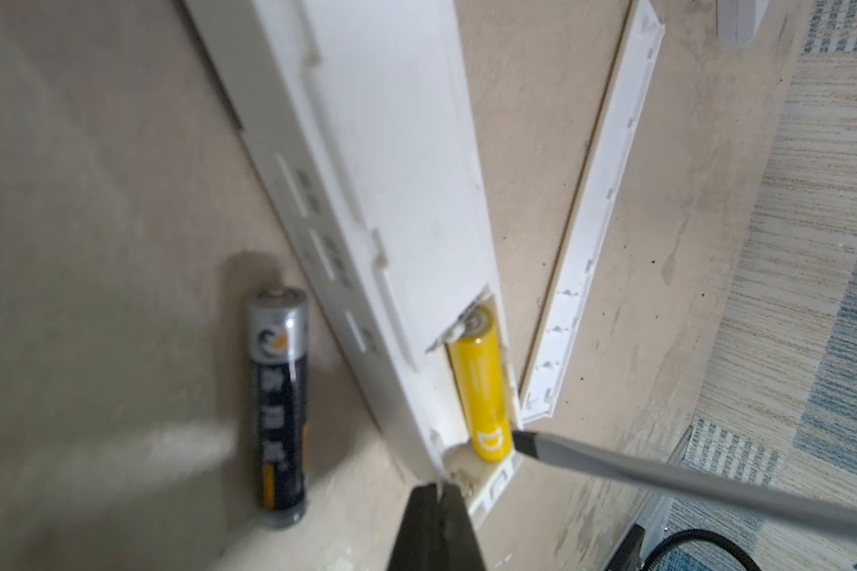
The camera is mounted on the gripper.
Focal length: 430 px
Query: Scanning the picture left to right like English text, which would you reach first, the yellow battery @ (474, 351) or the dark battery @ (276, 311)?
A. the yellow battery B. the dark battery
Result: B
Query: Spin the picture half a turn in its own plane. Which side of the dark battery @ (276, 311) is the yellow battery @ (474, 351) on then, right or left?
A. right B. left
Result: B
